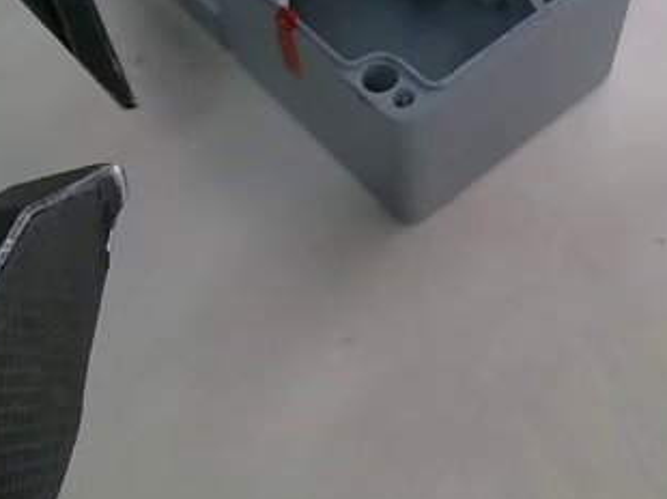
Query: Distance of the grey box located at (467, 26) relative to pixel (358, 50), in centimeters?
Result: 3.1 centimeters
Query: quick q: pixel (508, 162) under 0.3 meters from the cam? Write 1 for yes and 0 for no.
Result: 1
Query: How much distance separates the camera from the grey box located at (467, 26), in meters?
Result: 0.228 meters
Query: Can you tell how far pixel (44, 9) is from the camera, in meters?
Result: 0.176 meters
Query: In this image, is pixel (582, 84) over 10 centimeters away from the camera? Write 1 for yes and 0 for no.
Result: 1
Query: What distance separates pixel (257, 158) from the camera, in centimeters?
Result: 22.6 centimeters
